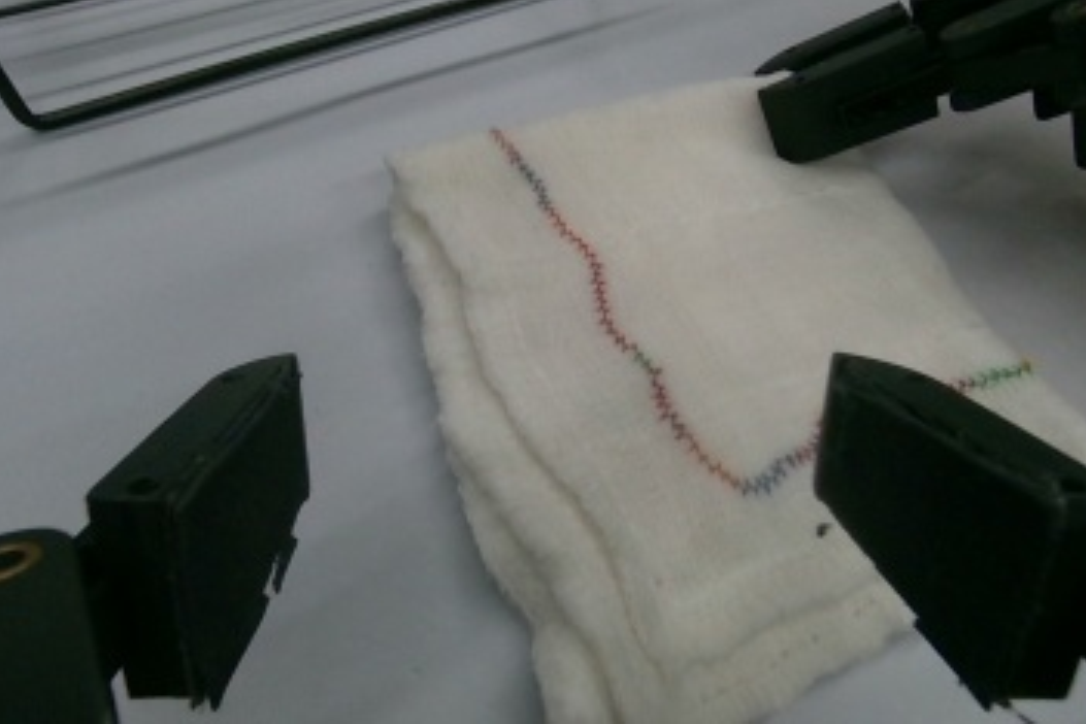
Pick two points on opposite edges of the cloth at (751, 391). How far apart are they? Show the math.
Actual size ≈ 14.1 cm
Edge pixels: (636, 103), (859, 657)
Apparent size = sqrt((859 - 636)^2 + (657 - 103)^2) = 597 px
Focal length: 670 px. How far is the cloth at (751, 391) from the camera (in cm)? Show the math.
Depth = focal length * actual size / apparent size = 670 * 14.1 / 597 = 15.8 cm
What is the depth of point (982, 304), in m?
0.184
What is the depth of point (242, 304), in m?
0.157
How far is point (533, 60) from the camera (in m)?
0.218
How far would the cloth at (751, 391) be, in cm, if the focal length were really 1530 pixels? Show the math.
Depth = focal length * actual size / apparent size = 1530 * 14.1 / 597 = 36.1 cm
